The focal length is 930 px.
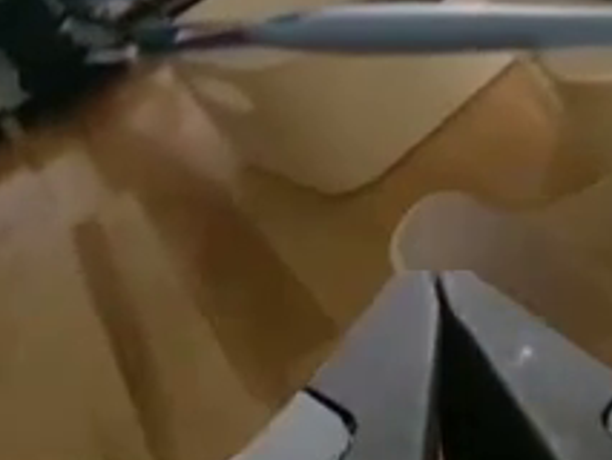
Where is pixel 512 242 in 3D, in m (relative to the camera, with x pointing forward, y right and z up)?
(0.366, 0.082, -0.005)

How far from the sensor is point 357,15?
32.2 centimetres

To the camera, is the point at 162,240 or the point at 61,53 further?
the point at 61,53

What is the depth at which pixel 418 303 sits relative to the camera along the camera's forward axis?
3.72 inches

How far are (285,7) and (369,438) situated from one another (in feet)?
1.63

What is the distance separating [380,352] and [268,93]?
1.139ft

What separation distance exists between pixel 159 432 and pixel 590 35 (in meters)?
0.22

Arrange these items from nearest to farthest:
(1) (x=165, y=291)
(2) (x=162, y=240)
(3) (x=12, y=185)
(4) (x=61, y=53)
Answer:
(1) (x=165, y=291) < (2) (x=162, y=240) < (3) (x=12, y=185) < (4) (x=61, y=53)

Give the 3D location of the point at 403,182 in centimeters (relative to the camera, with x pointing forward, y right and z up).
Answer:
(43.5, 4.6, 2.3)

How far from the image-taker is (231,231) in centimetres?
46.7

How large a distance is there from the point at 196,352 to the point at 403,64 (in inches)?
6.32

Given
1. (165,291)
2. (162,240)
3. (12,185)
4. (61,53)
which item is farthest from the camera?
(61,53)

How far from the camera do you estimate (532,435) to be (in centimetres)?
6.9

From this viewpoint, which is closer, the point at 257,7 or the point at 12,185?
the point at 257,7

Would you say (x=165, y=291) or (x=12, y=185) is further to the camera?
(x=12, y=185)

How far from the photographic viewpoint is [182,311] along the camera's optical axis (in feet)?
1.41

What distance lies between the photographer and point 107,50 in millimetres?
766

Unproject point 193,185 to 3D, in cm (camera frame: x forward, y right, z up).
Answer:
(52.6, -6.1, 2.6)

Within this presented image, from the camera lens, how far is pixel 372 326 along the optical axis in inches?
3.50

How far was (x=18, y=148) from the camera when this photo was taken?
70.1 cm

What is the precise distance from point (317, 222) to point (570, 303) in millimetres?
146

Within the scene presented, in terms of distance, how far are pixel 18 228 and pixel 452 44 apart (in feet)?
1.17

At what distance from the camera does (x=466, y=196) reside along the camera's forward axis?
1.326 feet
